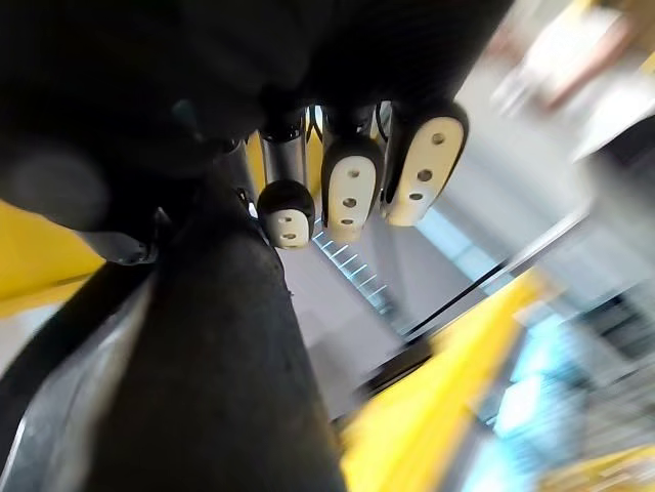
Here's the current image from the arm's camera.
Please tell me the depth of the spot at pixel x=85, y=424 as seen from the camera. 63 millimetres
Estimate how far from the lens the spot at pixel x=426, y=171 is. 89 millimetres
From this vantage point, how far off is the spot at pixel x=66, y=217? 62 millimetres
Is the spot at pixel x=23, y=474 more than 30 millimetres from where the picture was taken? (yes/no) yes
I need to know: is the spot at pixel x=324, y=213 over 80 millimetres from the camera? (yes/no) yes
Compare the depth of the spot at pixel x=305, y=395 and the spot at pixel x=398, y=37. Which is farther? the spot at pixel x=305, y=395
